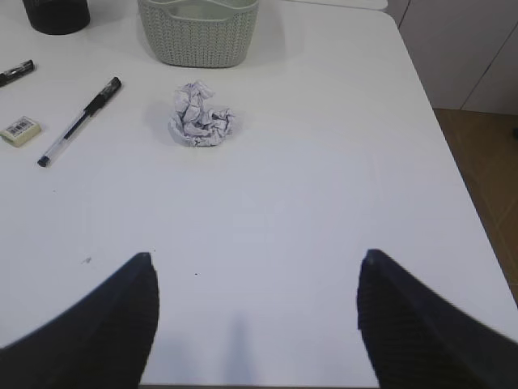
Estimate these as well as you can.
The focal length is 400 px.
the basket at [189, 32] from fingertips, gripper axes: Left 73 mm; up 34 mm; forward 413 mm
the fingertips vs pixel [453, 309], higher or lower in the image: Higher
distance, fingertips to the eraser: 396 mm
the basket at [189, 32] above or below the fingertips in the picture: Above
